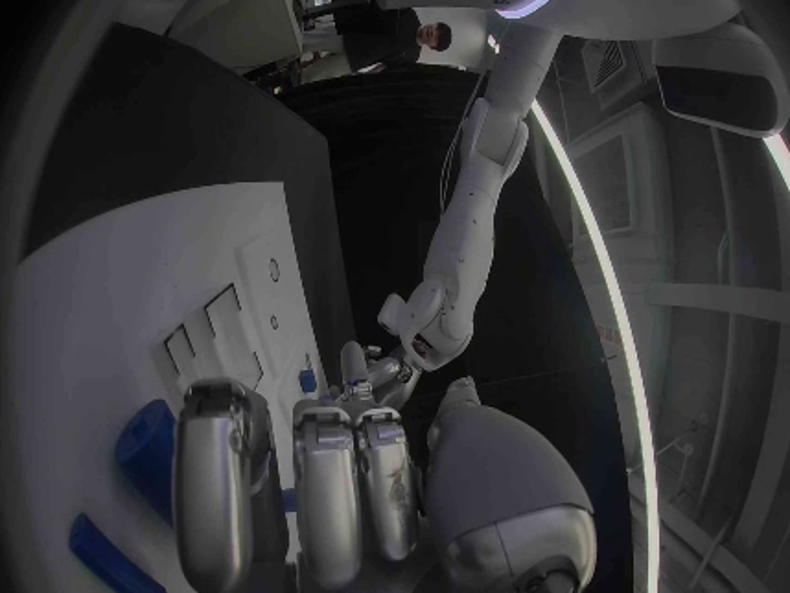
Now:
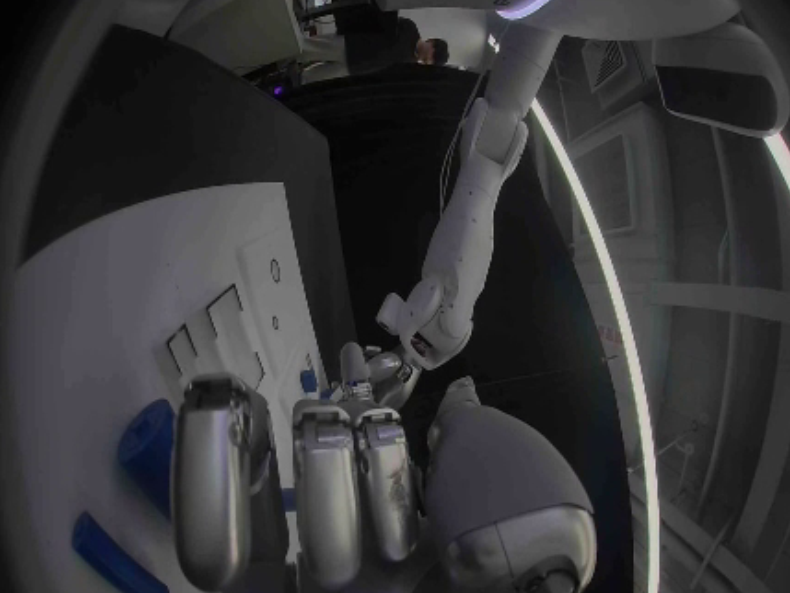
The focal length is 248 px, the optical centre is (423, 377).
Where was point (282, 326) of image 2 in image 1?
[281, 326]
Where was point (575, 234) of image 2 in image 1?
[574, 235]
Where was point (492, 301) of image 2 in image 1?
[493, 302]
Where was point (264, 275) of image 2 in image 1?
[262, 274]
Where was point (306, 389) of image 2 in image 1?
[305, 389]
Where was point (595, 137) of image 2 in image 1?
[595, 137]
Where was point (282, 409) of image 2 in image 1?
[282, 410]
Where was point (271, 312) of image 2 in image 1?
[270, 311]
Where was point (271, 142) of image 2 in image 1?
[271, 142]
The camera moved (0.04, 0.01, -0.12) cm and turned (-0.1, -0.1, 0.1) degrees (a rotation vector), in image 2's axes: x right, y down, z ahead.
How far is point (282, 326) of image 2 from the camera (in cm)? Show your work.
In image 1: (281, 326)
Lens distortion: too large to triangulate
Estimated depth ≈ 25.7 cm
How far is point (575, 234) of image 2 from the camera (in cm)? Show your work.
In image 1: (574, 235)
Lens distortion: too large to triangulate
Estimated depth ≈ 223.4 cm
